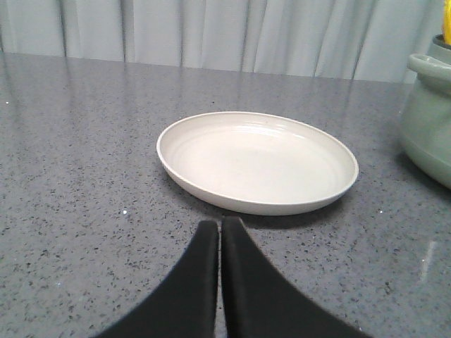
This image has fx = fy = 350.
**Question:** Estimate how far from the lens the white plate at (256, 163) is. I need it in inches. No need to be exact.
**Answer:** 14 inches

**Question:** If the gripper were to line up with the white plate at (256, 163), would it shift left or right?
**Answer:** right

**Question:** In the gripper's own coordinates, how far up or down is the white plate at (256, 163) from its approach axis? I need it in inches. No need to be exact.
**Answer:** down 3 inches

